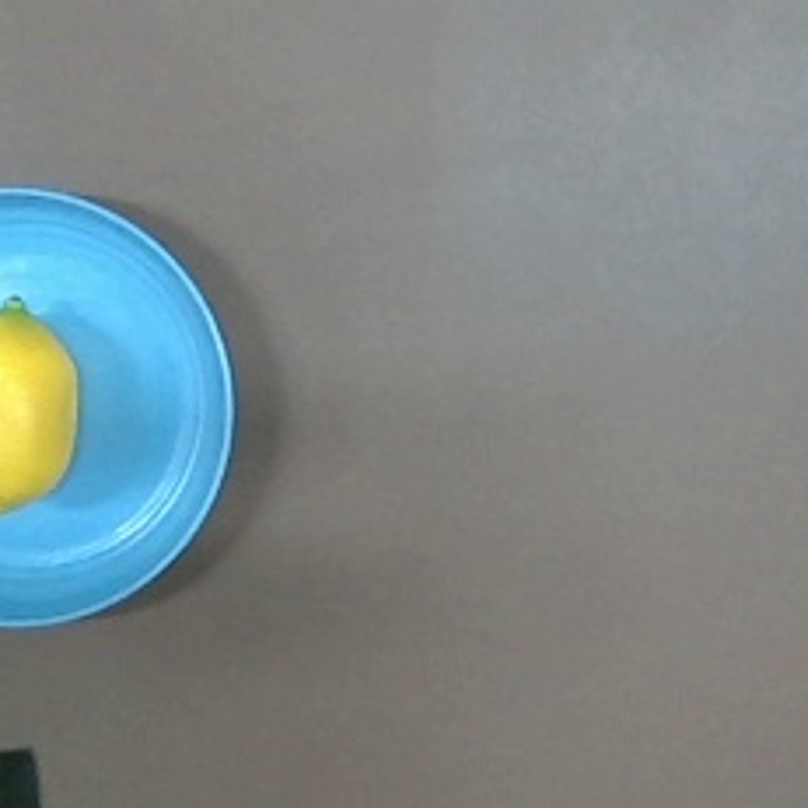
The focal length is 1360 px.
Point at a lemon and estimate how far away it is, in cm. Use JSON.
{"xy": [8, 390], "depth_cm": 56.3}
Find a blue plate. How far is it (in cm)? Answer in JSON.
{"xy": [71, 554], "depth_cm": 61.7}
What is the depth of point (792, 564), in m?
0.635
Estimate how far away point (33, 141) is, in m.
0.626
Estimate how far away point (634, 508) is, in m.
0.634
